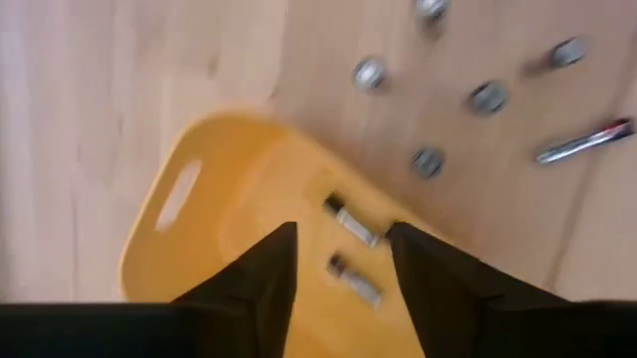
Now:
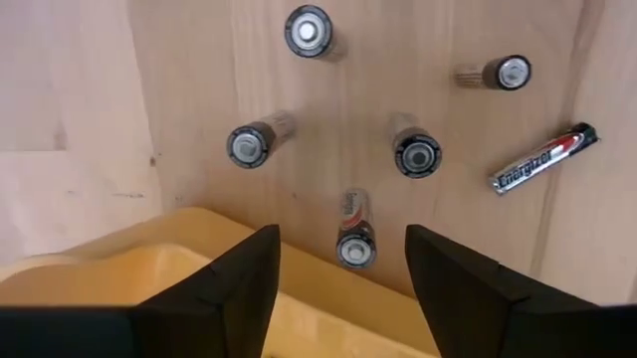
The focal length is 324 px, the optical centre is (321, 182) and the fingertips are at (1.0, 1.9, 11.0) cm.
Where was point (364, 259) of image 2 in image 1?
[433, 166]
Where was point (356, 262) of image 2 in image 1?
[428, 166]
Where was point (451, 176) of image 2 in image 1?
[506, 148]
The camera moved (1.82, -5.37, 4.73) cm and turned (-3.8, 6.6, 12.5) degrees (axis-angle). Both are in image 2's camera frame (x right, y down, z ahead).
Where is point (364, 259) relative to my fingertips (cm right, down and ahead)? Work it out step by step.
In image 1: (433, 166)
Lens distortion: small
With the camera's turn undone = (433, 166) rotated by (3.8, -6.6, -12.5) degrees = (385, 126)
Shift in y = 126 − 259 = -133 px
Pixels from centre = 126 − 182 = -56 px
Depth = (focal length × move down − pixels from centre × move ahead) ÷ shift = (324 × (-5.37) − (-56) × 4.73) ÷ (-133) = (-1739.88 − (-264.88)) ÷ (-133) = -1475 ÷ (-133) = 11.1 cm
Right of the camera = (x − centre x) × depth ÷ focal length = (364 − 321) × 11.1 ÷ 324 = 1.5 cm
Down from the camera = (y − centre y) × depth ÷ focal length = (259 − 182) × 11.1 ÷ 324 = 2.6 cm
From the fingertips = (right, down, depth) − fingertips = (1.5, 2.6, 11.1) − (1.0, 1.9, 11.0) = (0.5, 0.7, 0.1) cm
Between the fingers? yes
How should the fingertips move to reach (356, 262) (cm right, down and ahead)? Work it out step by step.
In image 1: (428, 166)
Lens distortion: small
With the camera's turn undone = (428, 166) rotated by (3.8, -6.6, -12.5) degrees = (381, 127)
Shift in y = 127 − 262 = -135 px
Pixels from centre = 127 − 182 = -55 px
Depth = (focal length × move down − pixels from centre × move ahead) ÷ shift = (324 × (-5.37) − (-55) × 4.73) ÷ (-135) = (-1739.88 − (-260.15)) ÷ (-135) = -1479.73 ÷ (-135) = 11.0 cm
Right of the camera = (x − centre x) × depth ÷ focal length = (356 − 321) × 11.0 ÷ 324 = 1.2 cm
Down from the camera = (y − centre y) × depth ÷ focal length = (262 − 182) × 11.0 ÷ 324 = 2.7 cm
From the fingertips = (right, down, depth) − fingertips = (1.2, 2.7, 11.0) − (1.0, 1.9, 11.0) = (0.2, 0.8, 0.0) cm
Between the fingers? yes
